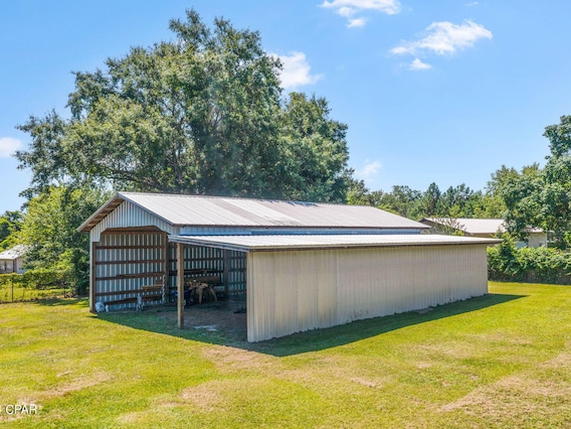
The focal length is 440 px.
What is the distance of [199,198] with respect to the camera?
1544cm

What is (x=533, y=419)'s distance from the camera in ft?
16.6

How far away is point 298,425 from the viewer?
200 inches

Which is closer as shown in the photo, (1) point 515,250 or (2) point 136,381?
(2) point 136,381

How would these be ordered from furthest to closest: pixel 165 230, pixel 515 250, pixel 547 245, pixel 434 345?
pixel 547 245 → pixel 515 250 → pixel 165 230 → pixel 434 345

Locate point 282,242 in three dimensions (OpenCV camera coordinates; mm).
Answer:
(-61, 654, 10500)

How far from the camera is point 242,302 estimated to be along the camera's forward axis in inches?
626

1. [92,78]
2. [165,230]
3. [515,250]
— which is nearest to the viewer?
[165,230]

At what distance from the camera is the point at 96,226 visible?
14.7m

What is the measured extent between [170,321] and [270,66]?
16766 mm

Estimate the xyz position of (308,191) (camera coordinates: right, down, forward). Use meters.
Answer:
(1.36, -1.37, 26.81)

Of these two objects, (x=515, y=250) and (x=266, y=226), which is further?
(x=515, y=250)

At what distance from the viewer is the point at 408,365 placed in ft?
24.0

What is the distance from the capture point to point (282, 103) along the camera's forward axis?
31907 mm

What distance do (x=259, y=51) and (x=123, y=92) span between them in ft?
26.3

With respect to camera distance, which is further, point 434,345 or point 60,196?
point 60,196

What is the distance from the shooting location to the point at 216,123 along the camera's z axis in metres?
23.4

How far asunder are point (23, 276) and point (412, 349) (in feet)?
56.7

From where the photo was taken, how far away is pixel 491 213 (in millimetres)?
51793

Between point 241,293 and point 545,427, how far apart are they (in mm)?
13864

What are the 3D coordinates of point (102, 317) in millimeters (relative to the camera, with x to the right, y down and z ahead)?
(-5523, 3101, 13371)

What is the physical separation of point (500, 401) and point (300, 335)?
4917mm

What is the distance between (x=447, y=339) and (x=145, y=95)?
21035mm
